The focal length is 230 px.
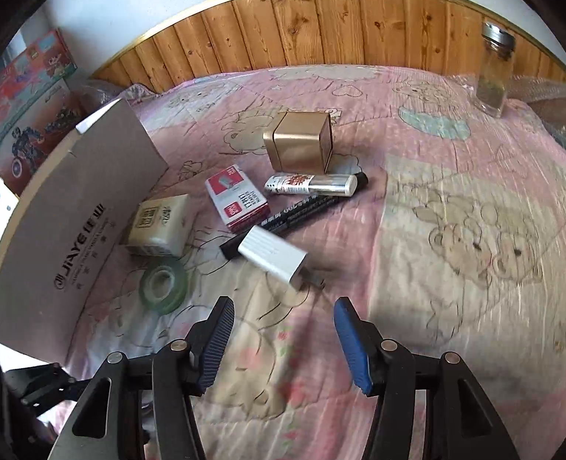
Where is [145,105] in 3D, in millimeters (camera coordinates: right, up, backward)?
(-442, 412, -556)

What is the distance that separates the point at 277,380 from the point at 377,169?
19.5cm

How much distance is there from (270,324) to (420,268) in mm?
113

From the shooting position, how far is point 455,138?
210 millimetres

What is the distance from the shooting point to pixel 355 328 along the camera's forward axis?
84mm

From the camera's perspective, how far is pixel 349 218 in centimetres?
17.4

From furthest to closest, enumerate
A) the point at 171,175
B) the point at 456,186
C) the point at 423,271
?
the point at 171,175 → the point at 456,186 → the point at 423,271

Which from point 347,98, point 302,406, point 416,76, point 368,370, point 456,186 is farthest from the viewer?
point 416,76

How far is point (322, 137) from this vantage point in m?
0.18

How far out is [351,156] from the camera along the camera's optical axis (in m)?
0.21

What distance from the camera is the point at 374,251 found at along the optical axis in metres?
0.15

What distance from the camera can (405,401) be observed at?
0.144ft

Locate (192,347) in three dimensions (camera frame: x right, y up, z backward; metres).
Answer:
(-0.034, -0.044, -0.072)

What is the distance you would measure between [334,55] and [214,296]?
0.53 meters

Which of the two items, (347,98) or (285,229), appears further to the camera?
(347,98)

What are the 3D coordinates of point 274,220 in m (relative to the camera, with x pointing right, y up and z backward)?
(-0.006, 0.007, -0.173)

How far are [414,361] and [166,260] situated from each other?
0.19 metres

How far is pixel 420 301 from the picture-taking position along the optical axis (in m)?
0.13

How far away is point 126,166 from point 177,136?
0.14 meters

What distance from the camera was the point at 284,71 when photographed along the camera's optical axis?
0.41 m

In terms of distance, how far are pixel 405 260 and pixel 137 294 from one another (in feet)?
0.75

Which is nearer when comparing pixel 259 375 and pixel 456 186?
pixel 259 375

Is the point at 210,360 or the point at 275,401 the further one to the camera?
the point at 275,401
